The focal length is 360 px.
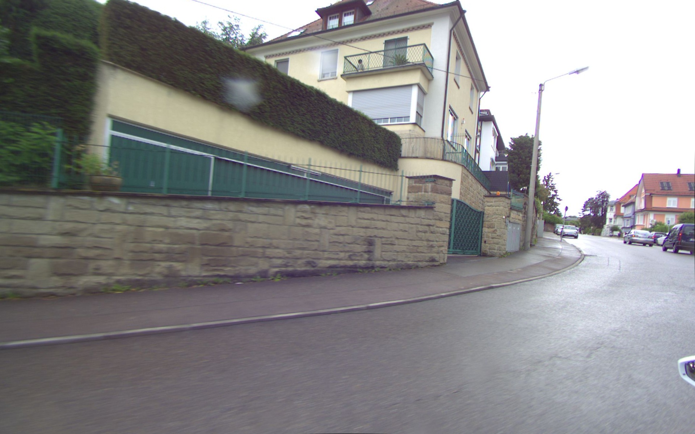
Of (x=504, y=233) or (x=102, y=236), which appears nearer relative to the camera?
(x=102, y=236)

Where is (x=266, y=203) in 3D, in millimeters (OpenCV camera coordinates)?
(-1910, -368, 8170)

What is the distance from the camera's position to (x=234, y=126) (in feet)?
33.6

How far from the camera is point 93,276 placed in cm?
660

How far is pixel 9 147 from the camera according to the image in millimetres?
6529

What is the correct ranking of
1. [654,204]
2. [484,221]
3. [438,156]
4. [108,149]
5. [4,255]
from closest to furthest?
1. [4,255]
2. [108,149]
3. [484,221]
4. [438,156]
5. [654,204]

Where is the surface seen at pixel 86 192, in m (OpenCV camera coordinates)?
(-4.87, -0.49, 6.58)

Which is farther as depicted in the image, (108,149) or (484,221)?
(484,221)

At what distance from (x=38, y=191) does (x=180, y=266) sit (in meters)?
2.66

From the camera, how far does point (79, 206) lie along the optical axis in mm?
6532

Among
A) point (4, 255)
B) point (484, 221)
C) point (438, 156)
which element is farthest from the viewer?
point (438, 156)

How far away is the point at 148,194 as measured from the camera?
7018mm

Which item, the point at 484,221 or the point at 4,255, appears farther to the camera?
the point at 484,221

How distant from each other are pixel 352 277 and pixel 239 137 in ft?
17.3

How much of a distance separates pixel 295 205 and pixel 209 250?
2150mm

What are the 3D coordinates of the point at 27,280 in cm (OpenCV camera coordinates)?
(-562, 102, 620)

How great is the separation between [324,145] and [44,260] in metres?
9.08

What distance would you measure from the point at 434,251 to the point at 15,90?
10.7m

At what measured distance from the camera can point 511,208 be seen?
15.9 meters

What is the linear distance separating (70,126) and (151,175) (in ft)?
6.00

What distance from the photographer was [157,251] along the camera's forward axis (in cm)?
708

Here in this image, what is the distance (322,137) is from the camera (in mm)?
13077

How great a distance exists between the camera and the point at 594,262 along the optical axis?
14.1 m
